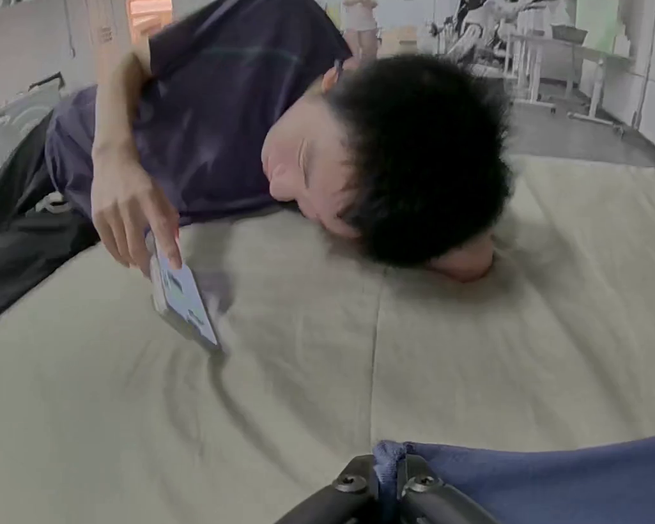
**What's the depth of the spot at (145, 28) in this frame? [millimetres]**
5428 mm

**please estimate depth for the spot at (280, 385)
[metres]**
0.266 m

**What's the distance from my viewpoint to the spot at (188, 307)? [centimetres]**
32.1 cm

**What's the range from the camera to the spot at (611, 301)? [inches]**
11.0 in

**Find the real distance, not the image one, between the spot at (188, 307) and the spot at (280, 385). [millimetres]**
120 mm

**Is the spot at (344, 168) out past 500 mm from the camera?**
no

